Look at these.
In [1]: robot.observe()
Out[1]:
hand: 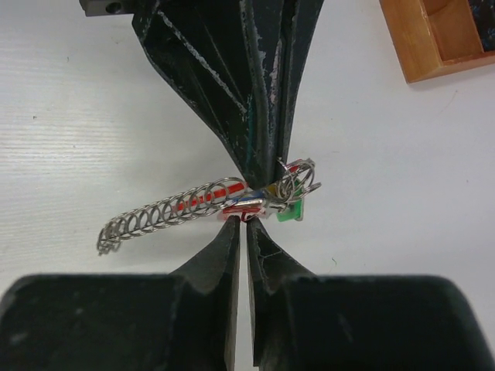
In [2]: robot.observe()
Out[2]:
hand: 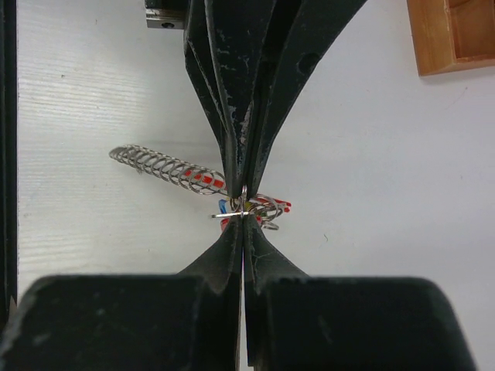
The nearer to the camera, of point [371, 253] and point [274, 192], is point [274, 192].
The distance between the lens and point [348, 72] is 362 millimetres.
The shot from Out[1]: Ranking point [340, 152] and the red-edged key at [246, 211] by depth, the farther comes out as point [340, 152].
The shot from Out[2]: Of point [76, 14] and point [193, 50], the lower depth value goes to point [193, 50].
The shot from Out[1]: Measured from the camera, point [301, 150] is 327 millimetres away.
